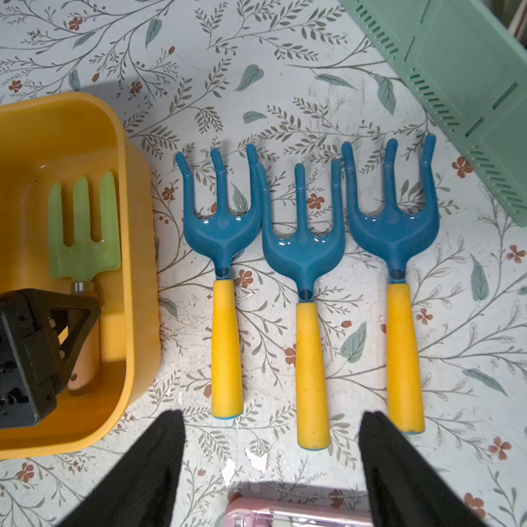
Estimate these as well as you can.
- Shift needed to aim at the yellow storage box at 126,182, excluding any forward motion?
1: 11cm right, then 4cm up 2: 11cm left, then 4cm up 3: 11cm left, then 4cm down 4: 11cm right, then 4cm down
- 2
- Depth of the yellow storage box at 126,182 from the viewer?
1: 22cm 2: 9cm 3: 14cm 4: 35cm
- 1
